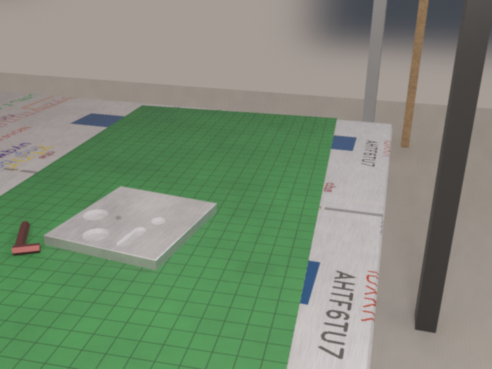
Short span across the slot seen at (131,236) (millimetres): 12
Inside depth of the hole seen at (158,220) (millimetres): 4
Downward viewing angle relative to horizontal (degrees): 23
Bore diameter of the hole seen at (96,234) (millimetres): 24
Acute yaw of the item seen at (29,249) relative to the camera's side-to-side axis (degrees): 76
